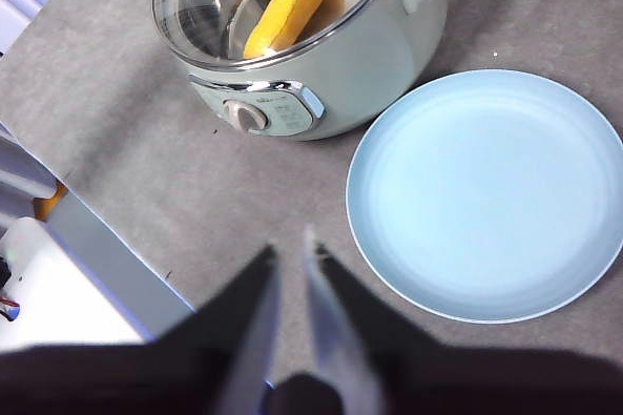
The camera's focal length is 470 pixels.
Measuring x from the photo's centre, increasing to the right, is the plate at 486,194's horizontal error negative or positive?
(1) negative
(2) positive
(2)
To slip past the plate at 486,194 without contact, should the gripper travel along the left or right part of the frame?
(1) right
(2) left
(2)
